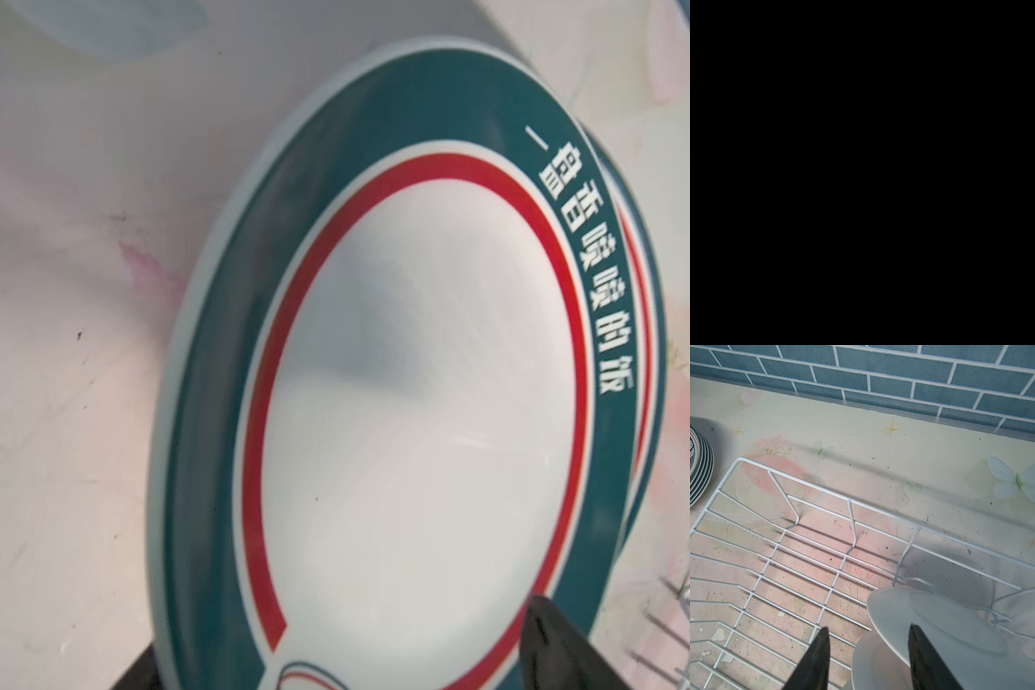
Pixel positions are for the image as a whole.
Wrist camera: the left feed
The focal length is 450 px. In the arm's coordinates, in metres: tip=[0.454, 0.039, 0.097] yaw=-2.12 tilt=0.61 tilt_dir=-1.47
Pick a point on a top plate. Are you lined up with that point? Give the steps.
Top plate: pixel (421, 403)
Spot straight below the gripper: (246, 479)
Gap right in the image: about 0.050 m
Gap up in the image: about 0.028 m
Image right, in the arm's axes = (cos(yaw), sin(yaw)) = (cos(-2.12), sin(-2.12)) = (-0.522, -0.853)
Image up, in the arm's axes = (-sin(yaw), cos(yaw)) = (0.853, -0.522)
Move = gap right * image right + gap up * image up = 0.050 * (-0.522, -0.853) + 0.028 * (0.853, -0.522) = (-0.002, -0.057) m
New position = tip + move = (0.454, 0.039) + (-0.002, -0.057) = (0.452, -0.018) m
Distance to move = sqrt((-0.002)^2 + (-0.057)^2) = 0.057 m
Lined up (within 0.02 m)? 0.057 >= 0.02, so no
